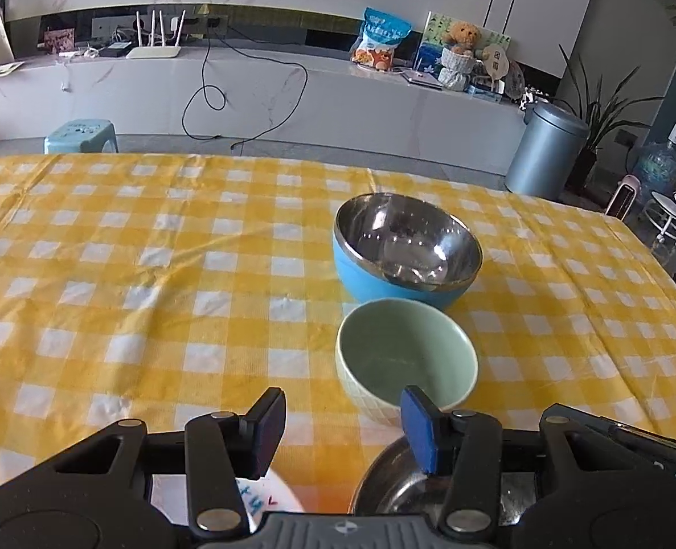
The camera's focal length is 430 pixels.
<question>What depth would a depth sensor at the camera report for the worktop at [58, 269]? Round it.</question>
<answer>33 centimetres</answer>
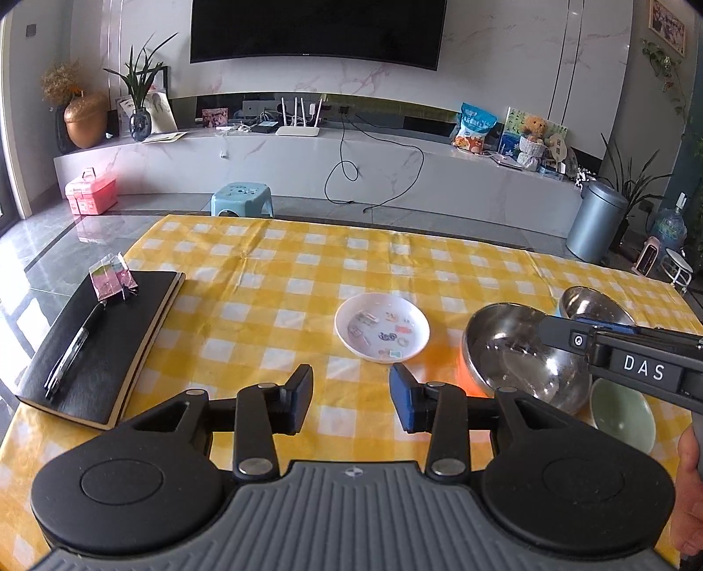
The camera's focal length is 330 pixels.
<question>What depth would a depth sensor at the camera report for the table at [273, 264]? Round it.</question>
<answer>41 centimetres</answer>
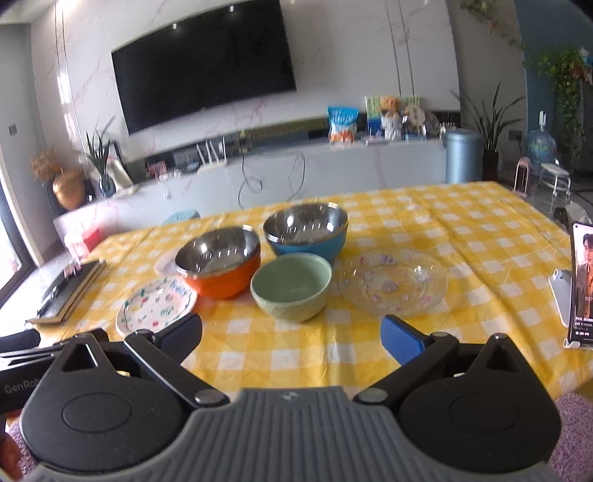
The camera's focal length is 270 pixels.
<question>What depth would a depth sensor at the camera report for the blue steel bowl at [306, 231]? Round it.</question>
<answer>43 centimetres</answer>
